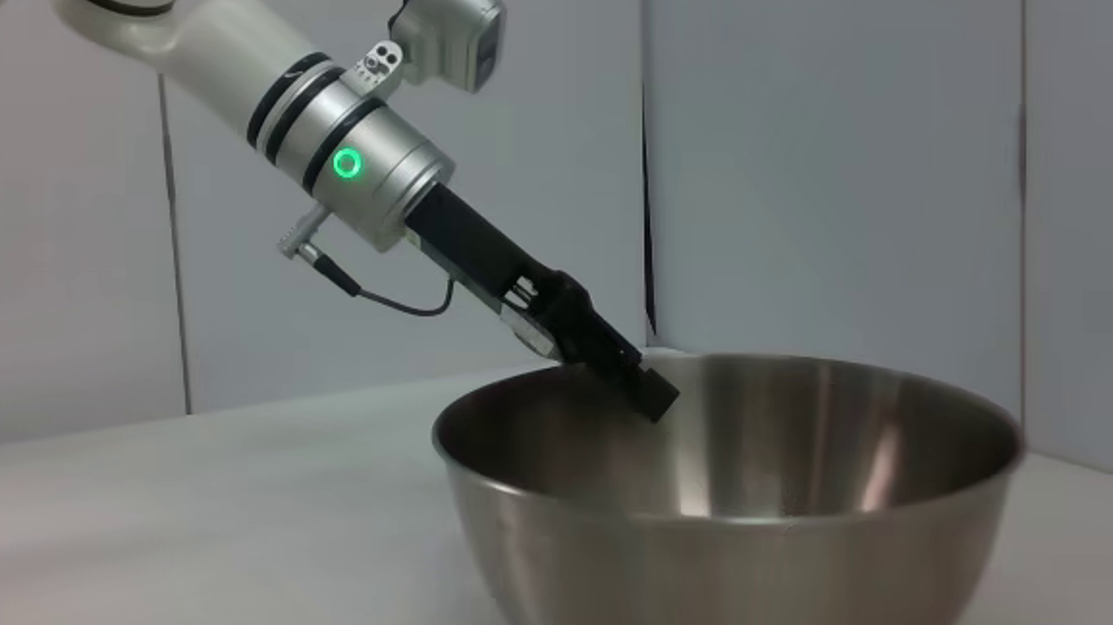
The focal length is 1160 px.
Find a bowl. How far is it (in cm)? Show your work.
Pixel: (768, 552)
Endpoints: (467, 536), (994, 536)
Size in pixels = 994 - 467 = 527 px
Real size ≈ 18.0 cm
Depth = focal length · real size / size in pixels = 1160 · 18.0 / 527 = 39.6 cm
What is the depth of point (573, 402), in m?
0.545
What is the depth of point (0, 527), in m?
0.640
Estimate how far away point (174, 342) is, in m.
0.871
